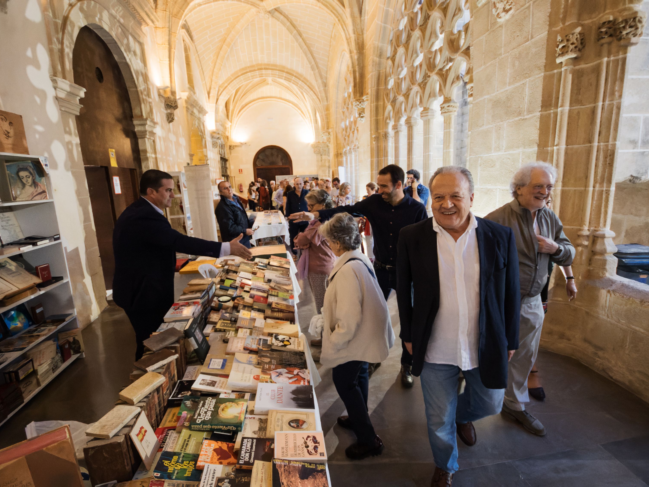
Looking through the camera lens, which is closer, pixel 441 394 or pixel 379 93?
pixel 441 394

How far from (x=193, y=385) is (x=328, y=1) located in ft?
33.7

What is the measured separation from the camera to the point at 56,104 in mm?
4073

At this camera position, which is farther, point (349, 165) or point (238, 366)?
point (349, 165)

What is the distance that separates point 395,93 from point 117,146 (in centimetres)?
569

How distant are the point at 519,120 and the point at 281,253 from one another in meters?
2.85

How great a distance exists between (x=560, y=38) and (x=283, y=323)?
10.7 ft

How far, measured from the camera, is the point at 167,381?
159cm

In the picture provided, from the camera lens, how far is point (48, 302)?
3404 mm

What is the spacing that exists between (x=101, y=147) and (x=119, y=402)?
5.41m

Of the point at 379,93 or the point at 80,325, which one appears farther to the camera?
the point at 379,93

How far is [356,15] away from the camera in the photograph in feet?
27.8

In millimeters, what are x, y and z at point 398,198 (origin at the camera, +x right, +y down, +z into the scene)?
(654, -394, 2844)

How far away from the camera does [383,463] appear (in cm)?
209

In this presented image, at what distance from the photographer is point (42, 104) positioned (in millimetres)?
3816

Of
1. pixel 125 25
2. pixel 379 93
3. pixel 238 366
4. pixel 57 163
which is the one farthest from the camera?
pixel 379 93

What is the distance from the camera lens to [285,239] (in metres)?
7.03

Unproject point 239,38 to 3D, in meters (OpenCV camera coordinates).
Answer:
(-3.64, -8.84, 14.08)

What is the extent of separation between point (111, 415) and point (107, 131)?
5.93 metres

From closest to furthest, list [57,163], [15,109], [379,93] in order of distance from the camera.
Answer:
[15,109] < [57,163] < [379,93]

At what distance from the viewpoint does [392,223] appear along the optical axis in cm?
287

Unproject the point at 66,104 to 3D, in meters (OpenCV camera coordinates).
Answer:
(-3.24, -1.75, 4.16)

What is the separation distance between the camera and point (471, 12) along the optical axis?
147 inches
